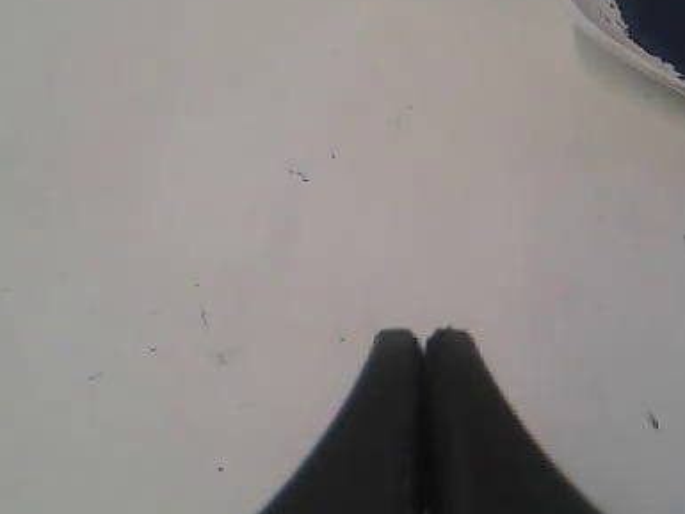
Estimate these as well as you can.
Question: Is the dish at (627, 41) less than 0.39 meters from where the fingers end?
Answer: Yes.

